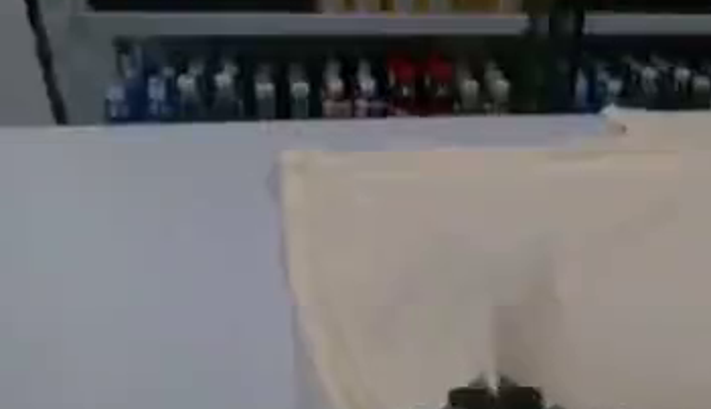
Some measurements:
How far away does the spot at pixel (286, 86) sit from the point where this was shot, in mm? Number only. 1490
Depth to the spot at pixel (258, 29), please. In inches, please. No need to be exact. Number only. 54
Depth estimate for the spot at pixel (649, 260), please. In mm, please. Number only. 448
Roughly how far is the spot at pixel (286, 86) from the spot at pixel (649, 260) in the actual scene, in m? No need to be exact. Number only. 1.14
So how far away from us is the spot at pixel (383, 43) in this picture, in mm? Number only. 1586
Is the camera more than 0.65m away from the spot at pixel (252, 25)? yes
